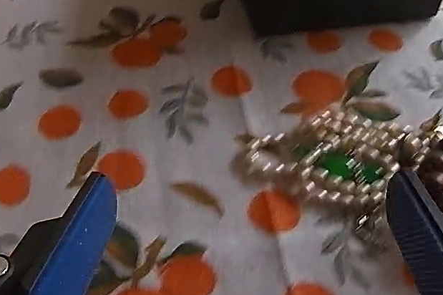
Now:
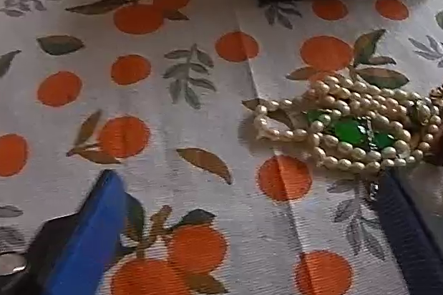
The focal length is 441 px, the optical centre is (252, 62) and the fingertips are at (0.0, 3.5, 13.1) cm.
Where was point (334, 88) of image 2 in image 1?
[325, 122]
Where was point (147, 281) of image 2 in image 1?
out of view
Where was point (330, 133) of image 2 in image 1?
[320, 167]
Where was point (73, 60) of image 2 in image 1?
[73, 93]
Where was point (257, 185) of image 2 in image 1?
[248, 218]
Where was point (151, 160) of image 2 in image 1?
[146, 192]
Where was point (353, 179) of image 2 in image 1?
[340, 212]
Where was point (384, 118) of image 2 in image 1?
[374, 151]
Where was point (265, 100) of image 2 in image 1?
[257, 135]
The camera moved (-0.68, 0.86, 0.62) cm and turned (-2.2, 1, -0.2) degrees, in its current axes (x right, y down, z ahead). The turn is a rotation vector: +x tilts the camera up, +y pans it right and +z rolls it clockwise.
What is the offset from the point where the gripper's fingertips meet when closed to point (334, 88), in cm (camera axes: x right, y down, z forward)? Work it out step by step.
In image 1: (325, 122)
Lens distortion: small
Without the rotation = (325, 122) rotated by (2.2, -1, 0.2) degrees = (317, 105)
Parallax in x = 317 − 334 = -17 px
Pixels from centre = 317 − 252 = 65 px
Depth = (focal length × move right − pixels from centre × move ahead) / parallax = (441 × (-0.68) − 65 × 0.62) / (-17) = (-299.88 − 40.3) / (-17) = -340.18 / (-17) = 20.0 cm
Right of the camera = (x − centre x) × depth / focal length = (334 − 252) × 20.0 / 441 = 3.7 cm
Down from the camera = (y − centre y) × depth / focal length = (88 − 62) × 20.0 / 441 = 1.2 cm
Offset = (right, down, depth) − fingertips = (3.7, 1.2, 20.0) − (0.0, 3.5, 13.1) = (3.7, -2.3, 6.9) cm
Between the fingers? no
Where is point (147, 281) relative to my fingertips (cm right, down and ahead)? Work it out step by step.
In image 1: out of view, so can't triangulate
Depth ≈ 13.3 cm
Right of the camera ≈ -3.5 cm
Down from the camera ≈ 7.4 cm
Offset = (right, down, depth) − fingertips = (-3.5, 7.4, 13.3) − (0.0, 3.5, 13.1) = (-3.5, 3.9, 0.2) cm
Between the fingers? no
